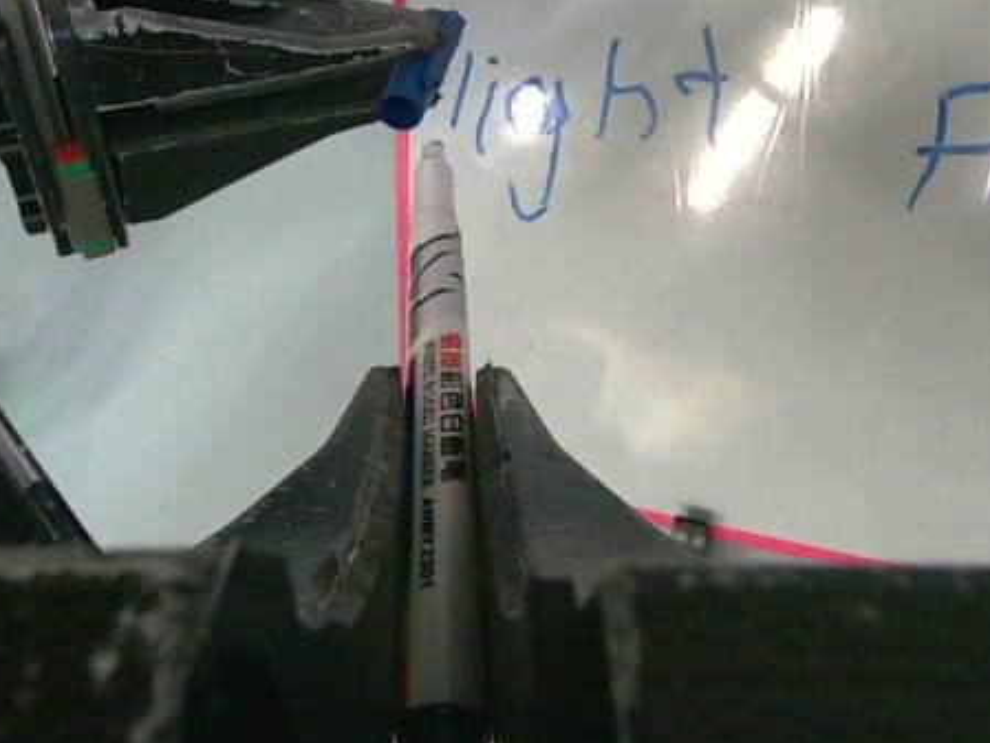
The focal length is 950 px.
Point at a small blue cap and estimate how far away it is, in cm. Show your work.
Location: (417, 78)
Edge pixels: (390, 124), (455, 11)
Apparent size = √((455 − 390)² + (124 − 11)²) = 130 px
Physical size ≈ 3.3 cm
Distance from the camera = focal length × physical size / apparent size = 950 × 3.3 / 130 = 24.1 cm
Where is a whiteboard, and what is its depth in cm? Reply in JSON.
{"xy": [905, 111], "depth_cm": 30.6}
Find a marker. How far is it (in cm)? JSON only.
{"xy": [444, 717], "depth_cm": 8.9}
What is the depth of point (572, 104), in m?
0.357
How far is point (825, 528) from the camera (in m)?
0.353
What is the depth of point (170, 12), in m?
0.214
